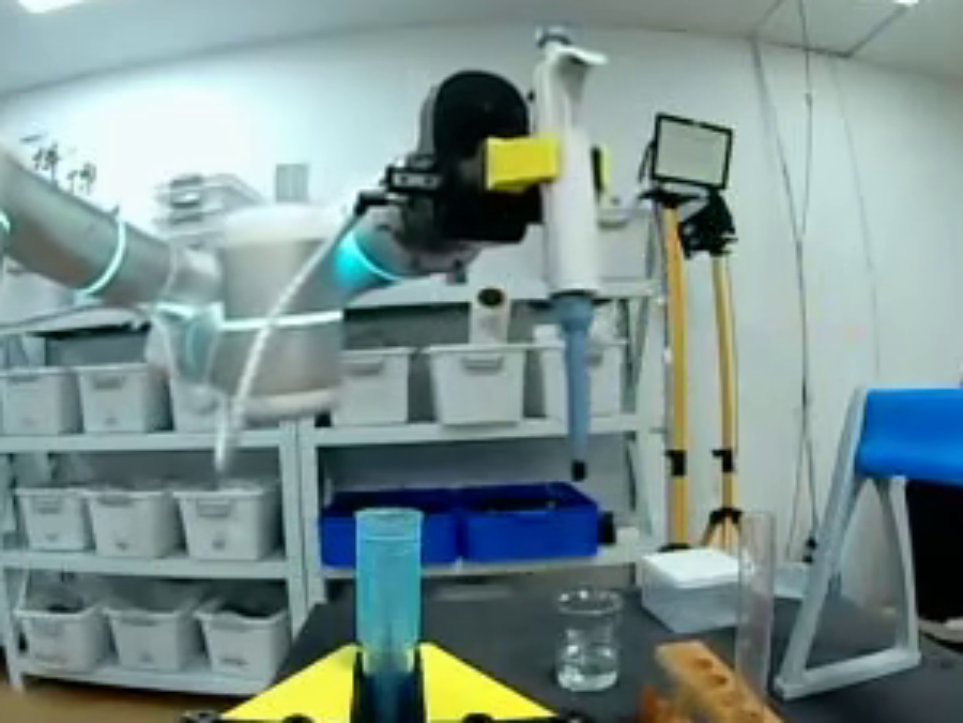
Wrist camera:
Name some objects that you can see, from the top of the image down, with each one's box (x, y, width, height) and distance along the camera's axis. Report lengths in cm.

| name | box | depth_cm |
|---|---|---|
| white storage bin | [536, 337, 90, 87] | 199.9 |
| white storage bin | [427, 344, 103, 80] | 197.2 |
| white storage bin | [331, 347, 83, 77] | 209.2 |
| white storage bin | [77, 363, 93, 71] | 215.7 |
| white storage bin | [173, 482, 106, 77] | 207.6 |
| blue plastic bin | [456, 482, 144, 80] | 197.2 |
| white storage bin | [16, 485, 74, 68] | 220.8 |
| white storage bin | [87, 488, 93, 71] | 211.9 |
| blue plastic bin | [318, 488, 141, 81] | 236.1 |
| white storage bin | [639, 546, 99, 90] | 68.3 |
| glass beaker | [555, 588, 68, 106] | 57.3 |
| white box | [106, 604, 96, 68] | 212.5 |
| white box | [16, 604, 93, 71] | 210.9 |
| white storage bin | [199, 604, 93, 80] | 210.6 |

